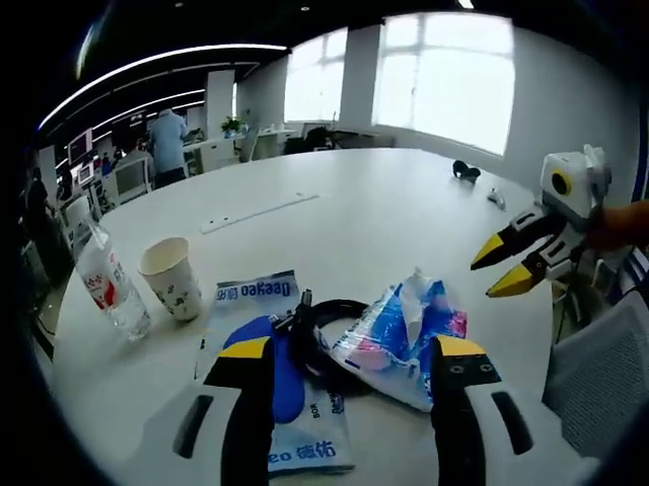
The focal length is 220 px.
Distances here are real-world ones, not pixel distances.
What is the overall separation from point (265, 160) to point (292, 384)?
0.975 meters

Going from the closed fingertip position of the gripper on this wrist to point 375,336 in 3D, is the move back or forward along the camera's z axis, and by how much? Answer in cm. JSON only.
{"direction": "forward", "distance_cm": 5.9}

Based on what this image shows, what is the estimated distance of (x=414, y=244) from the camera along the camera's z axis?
36.7 centimetres

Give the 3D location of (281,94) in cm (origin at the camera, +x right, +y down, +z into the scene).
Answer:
(-136.2, -328.0, 352.1)

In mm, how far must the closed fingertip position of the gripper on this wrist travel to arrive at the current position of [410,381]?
64

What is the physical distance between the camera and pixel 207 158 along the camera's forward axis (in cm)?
228.1

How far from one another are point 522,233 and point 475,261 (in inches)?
2.61

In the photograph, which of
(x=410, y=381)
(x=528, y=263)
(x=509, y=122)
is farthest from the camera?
(x=509, y=122)

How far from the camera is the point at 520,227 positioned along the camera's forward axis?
6.98 inches

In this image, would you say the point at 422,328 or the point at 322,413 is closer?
the point at 322,413

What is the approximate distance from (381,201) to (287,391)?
1.528ft

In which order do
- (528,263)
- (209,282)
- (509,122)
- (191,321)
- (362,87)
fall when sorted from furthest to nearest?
(362,87) > (509,122) > (209,282) > (191,321) > (528,263)

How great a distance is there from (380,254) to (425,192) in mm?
393

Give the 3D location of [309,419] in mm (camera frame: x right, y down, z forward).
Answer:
(-29, 135, 129)

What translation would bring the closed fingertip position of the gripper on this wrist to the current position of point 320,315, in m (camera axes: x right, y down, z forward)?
(-0.024, 0.019, 0.094)

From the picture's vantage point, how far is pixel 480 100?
1.493 metres

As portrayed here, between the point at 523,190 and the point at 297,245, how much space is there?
1550 millimetres

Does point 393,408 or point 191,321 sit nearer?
point 393,408

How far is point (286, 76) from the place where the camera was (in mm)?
3230

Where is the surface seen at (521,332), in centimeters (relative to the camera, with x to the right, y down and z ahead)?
(24.2, 11.4, 20.4)

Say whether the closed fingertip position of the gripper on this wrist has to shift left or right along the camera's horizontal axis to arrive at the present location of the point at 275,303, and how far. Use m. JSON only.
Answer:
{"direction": "left", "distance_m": 0.076}

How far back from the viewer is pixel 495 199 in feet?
2.192

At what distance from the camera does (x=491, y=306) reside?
248 millimetres

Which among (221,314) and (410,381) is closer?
(410,381)

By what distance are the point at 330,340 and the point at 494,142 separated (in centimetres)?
239.3

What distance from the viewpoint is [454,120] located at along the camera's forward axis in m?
1.803

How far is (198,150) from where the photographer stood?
2.223 meters
